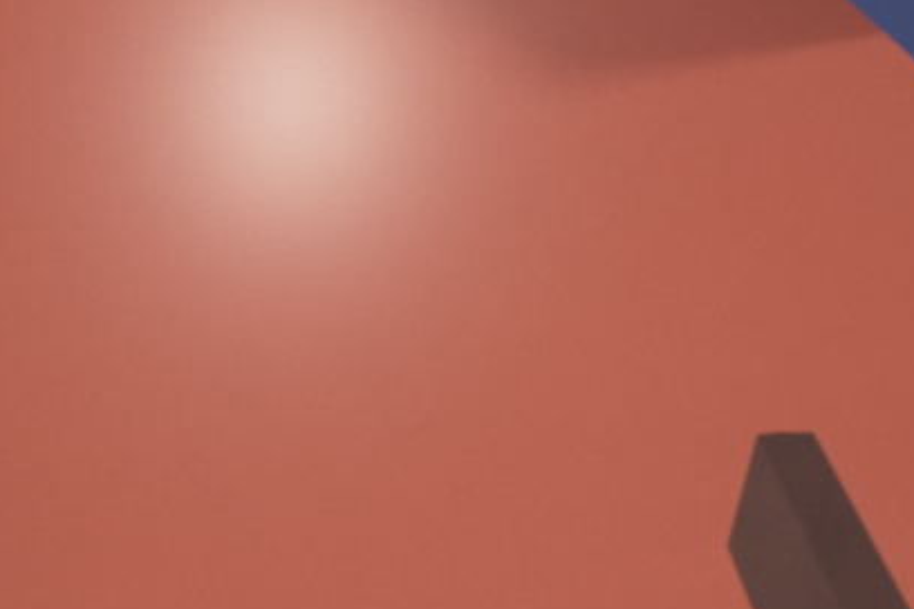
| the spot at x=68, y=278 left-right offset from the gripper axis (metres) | left: 0.042 |
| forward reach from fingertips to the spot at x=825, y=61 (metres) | 0.091 |
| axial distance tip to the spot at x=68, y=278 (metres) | 0.093 |
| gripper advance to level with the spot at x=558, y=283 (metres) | 0.091 |
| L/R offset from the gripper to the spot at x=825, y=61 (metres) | right: 0.098 |
